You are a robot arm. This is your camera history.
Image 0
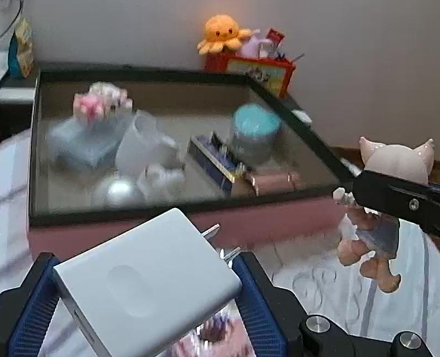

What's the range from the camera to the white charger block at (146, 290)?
94 mm
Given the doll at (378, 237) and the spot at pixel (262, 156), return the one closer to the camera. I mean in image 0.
the doll at (378, 237)
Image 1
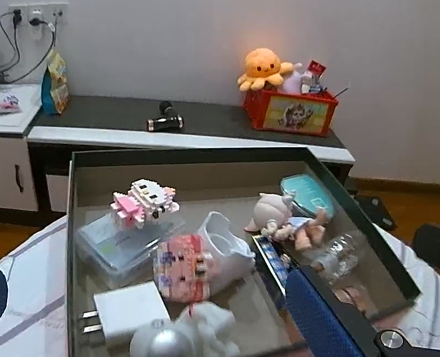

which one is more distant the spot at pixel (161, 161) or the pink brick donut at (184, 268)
the spot at pixel (161, 161)
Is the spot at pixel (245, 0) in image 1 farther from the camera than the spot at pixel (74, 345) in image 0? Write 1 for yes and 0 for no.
1
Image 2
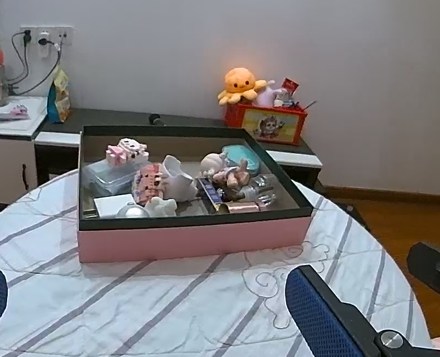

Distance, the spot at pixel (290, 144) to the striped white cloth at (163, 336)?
1298 mm
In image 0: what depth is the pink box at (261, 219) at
259 mm
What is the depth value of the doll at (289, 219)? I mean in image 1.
326 mm
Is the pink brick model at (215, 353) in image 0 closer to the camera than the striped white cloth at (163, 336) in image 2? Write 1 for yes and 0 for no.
1
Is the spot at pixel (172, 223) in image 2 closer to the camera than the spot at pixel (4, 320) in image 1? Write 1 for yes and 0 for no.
0
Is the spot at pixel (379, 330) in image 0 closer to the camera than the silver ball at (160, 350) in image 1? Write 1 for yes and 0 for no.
0
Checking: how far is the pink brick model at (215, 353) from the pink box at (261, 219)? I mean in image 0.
112 mm
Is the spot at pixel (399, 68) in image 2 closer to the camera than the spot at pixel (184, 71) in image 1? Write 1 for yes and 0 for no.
0
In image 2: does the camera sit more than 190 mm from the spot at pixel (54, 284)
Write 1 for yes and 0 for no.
1
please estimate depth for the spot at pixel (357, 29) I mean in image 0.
1468 mm
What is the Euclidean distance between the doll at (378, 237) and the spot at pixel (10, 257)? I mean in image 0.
240 mm
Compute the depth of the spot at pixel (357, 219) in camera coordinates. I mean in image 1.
327 mm
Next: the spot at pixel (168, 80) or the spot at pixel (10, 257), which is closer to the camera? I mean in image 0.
the spot at pixel (10, 257)
